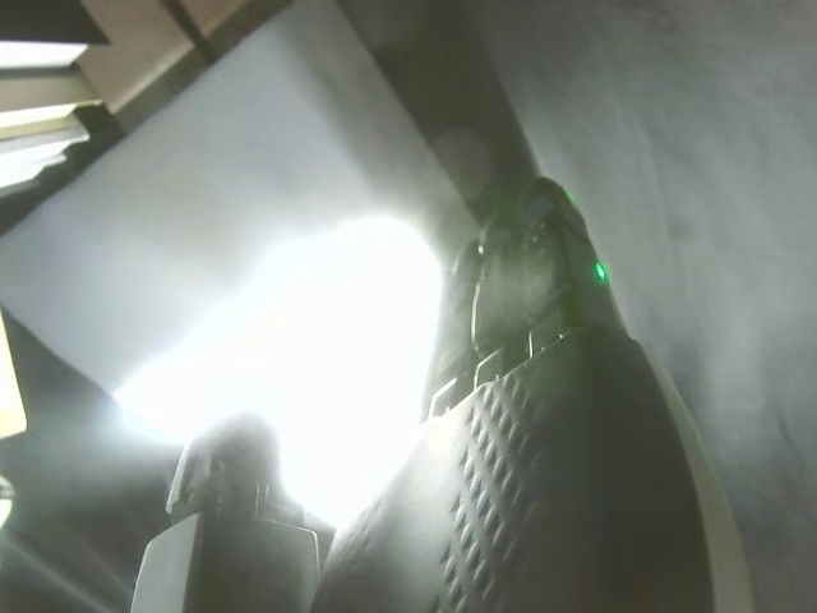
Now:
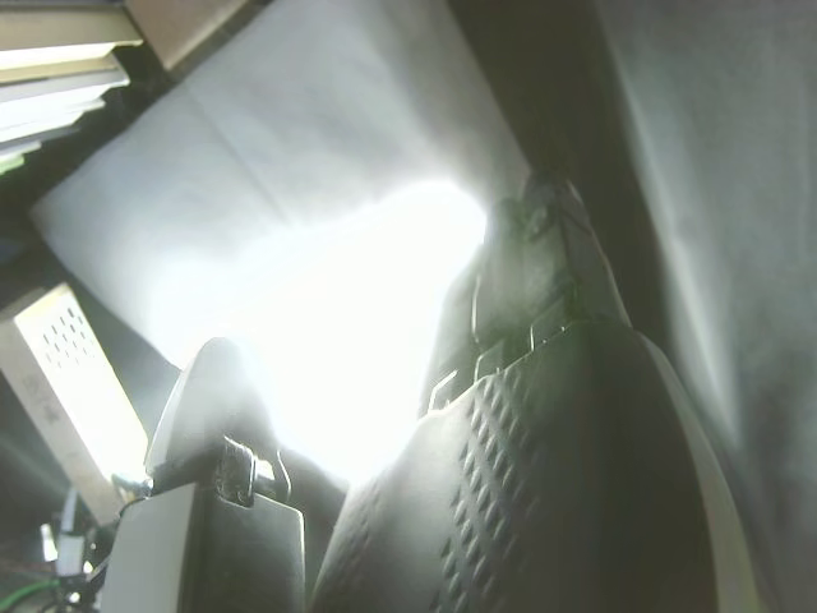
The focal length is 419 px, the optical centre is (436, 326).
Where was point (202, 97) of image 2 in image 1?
[151, 146]
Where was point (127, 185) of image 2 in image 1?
[77, 231]
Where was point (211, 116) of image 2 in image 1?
[160, 163]
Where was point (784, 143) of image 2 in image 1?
[637, 163]
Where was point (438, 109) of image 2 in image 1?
[371, 148]
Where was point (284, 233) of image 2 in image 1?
[236, 265]
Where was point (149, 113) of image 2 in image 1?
[99, 162]
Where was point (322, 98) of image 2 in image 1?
[266, 143]
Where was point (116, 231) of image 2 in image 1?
[67, 277]
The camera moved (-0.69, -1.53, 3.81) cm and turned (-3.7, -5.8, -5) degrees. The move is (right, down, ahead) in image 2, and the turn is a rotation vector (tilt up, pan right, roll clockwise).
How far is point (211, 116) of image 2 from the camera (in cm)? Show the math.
Match in image 1: (160, 163)
Lens distortion: small
Without the rotation = (160, 163) rotated by (3.7, 5.8, 5) degrees = (226, 120)
Parallax in x = 226 - 211 = 15 px
Pixels from centre = 226 - 436 = -210 px
Depth = (focal length × move right - pixels from centre × move ahead) / parallax = (419 × (-0.69) - (-210) × 3.81) / 15 = (-289.11 - (-800.1)) / 15 = 510.99 / 15 = 34.1 cm
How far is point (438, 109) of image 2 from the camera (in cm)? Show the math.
Match in image 1: (371, 148)
Lens distortion: small
Without the rotation = (371, 148) rotated by (3.7, 5.8, 5) degrees = (430, 114)
Parallax in x = 430 - 438 = -8 px, too small to triangulate
Depth ≈ 31.4 cm
